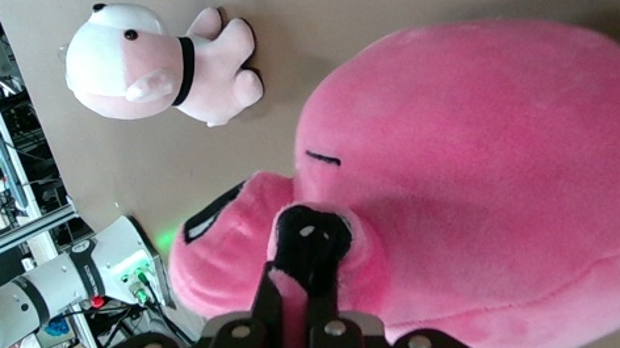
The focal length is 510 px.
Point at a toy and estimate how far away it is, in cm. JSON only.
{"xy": [528, 180], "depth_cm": 18.3}
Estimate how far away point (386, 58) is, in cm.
22.3
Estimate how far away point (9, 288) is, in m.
1.01
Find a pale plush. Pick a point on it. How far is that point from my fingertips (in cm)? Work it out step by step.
Where the fingertips would meet: at (300, 288), depth ≈ 16.4 cm
Pale plush: at (154, 65), depth ≈ 46.5 cm
Forward = object depth - fingertip depth = 46.5 - 16.4 = 30.1 cm
Right of the fingertips ≈ -15.4 cm
Down from the fingertips ≈ -9.5 cm
Distance = √(forward² + right² + down²) = √(30.1² + (-15.4)² + (-9.5)²) = 35.1 cm
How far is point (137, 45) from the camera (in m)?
0.46
